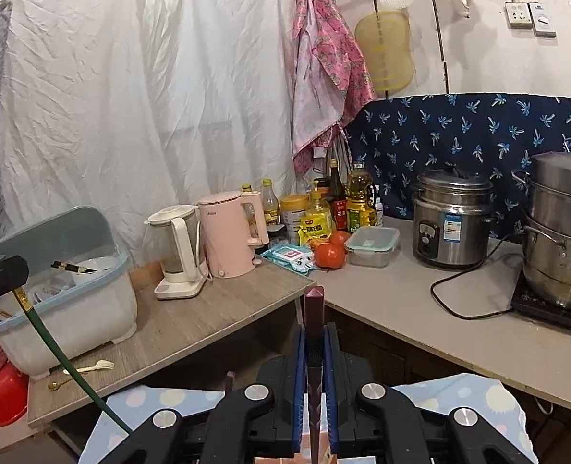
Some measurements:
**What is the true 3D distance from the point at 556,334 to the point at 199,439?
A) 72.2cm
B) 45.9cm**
A

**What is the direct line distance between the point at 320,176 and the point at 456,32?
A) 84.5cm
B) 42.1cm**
A

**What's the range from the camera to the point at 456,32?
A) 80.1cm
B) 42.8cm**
A

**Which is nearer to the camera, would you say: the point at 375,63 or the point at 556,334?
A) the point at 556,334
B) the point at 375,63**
A

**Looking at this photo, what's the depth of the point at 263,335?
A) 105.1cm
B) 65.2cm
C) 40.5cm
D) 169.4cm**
A

